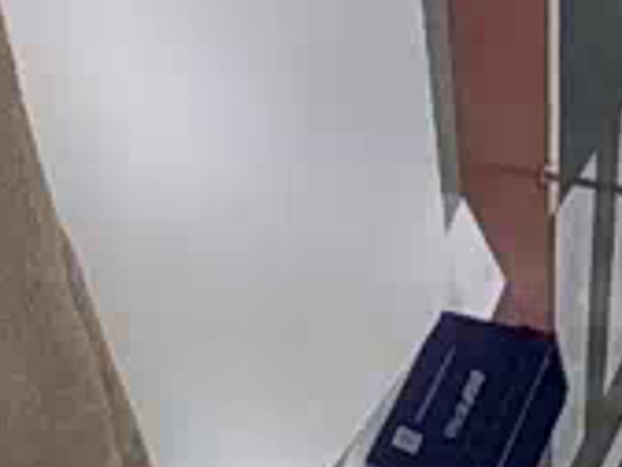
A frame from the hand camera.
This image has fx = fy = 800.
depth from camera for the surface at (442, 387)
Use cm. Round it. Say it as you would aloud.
Two hundred twenty-nine centimetres

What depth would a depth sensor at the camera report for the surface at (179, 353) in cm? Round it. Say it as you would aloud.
Forty-eight centimetres

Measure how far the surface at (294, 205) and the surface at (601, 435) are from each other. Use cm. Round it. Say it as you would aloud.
Five hundred eighty-nine centimetres

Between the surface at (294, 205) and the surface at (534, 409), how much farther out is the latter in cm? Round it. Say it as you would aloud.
One hundred seventy-six centimetres

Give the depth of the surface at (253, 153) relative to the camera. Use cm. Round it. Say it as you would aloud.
Forty-nine centimetres

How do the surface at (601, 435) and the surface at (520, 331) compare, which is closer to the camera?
The surface at (520, 331)

